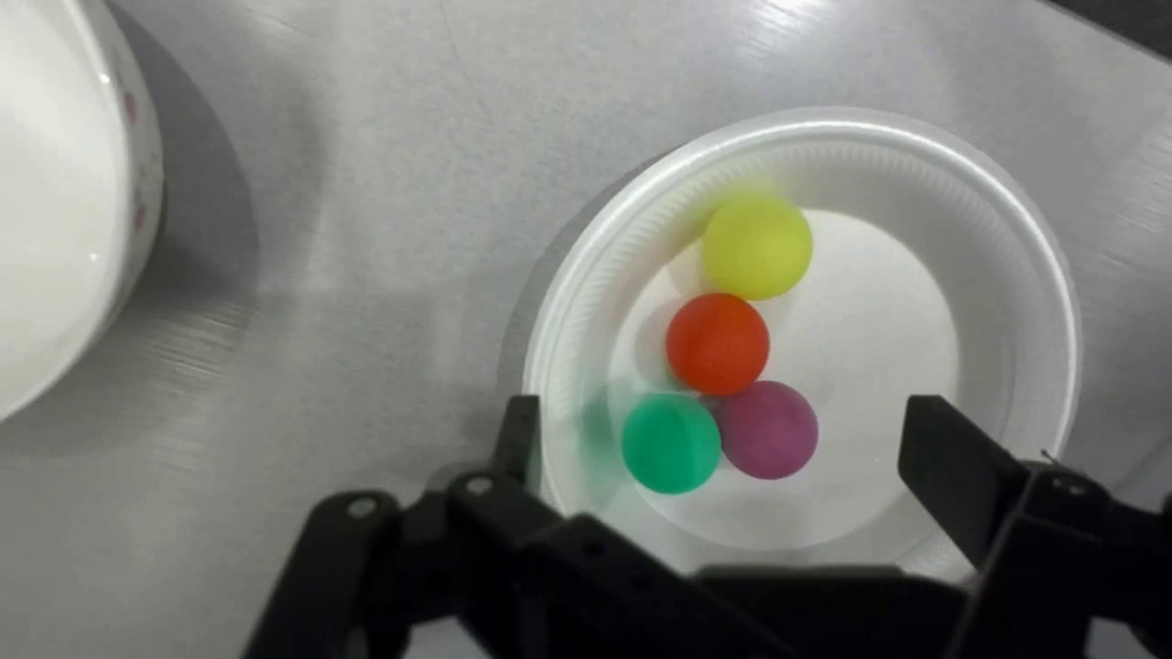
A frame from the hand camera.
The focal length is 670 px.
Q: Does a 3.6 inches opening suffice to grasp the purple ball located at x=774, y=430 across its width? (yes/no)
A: Yes.
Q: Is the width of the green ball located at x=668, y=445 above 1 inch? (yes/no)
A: Yes.
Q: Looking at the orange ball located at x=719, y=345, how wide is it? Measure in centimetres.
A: 3.9 centimetres
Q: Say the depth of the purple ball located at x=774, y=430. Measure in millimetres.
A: Roughly 257 millimetres from the viewpoint.
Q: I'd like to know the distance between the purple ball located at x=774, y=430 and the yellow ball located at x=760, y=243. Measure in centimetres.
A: About 7.2 centimetres, straight-line.
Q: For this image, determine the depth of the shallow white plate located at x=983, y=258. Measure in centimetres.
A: Looks like 26.6 centimetres.
